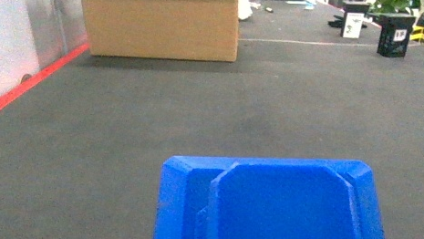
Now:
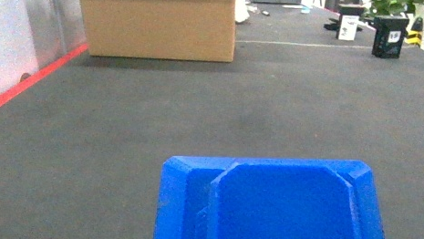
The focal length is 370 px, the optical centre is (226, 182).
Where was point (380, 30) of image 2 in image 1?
[386, 28]
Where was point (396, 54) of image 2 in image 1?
[401, 52]
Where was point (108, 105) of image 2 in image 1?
[109, 107]
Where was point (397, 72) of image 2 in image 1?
[402, 71]
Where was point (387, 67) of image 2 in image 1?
[393, 67]
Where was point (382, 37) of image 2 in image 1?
[388, 36]
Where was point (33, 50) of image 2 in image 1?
[34, 51]
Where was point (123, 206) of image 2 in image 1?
[124, 215]
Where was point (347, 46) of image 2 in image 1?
[352, 45]
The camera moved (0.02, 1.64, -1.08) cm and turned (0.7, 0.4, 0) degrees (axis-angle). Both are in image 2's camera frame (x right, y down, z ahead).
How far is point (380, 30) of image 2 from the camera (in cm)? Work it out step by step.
Same point in image 1: (386, 28)
Lens distortion: small
With the camera's turn undone = (386, 28) rotated by (-0.7, -0.4, 0) degrees = (382, 34)
Disparity in y = 34 - 30 = 4 px, too small to triangulate
Depth ≈ 127.9 cm
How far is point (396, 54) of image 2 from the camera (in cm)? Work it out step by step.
Same point in image 1: (401, 52)
Lens distortion: small
With the camera's turn undone = (401, 52) rotated by (-0.7, -0.4, 0) degrees = (397, 57)
Disparity in y = 57 - 54 = 3 px, too small to triangulate
Depth ≈ 131.7 cm
